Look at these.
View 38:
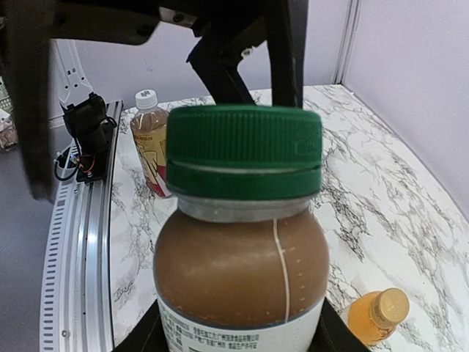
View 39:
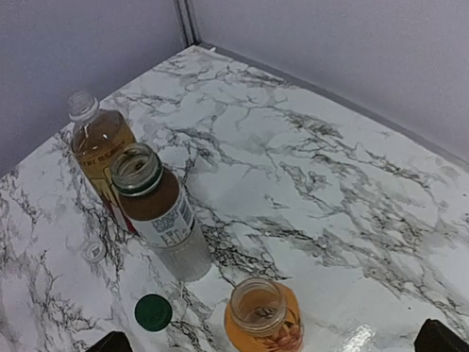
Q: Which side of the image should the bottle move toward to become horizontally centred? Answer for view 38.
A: left
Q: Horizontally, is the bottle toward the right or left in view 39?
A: left
